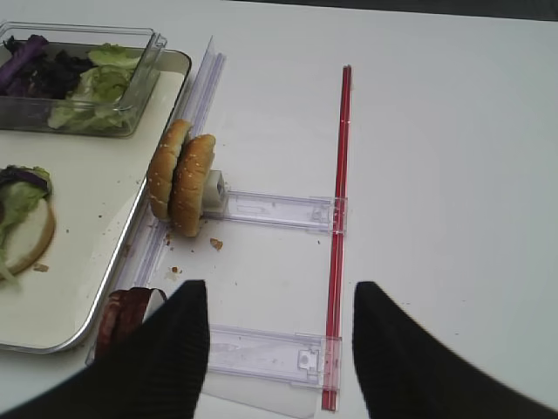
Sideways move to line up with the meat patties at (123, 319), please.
10.3 cm left
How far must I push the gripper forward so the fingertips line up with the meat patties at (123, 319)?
12.9 cm
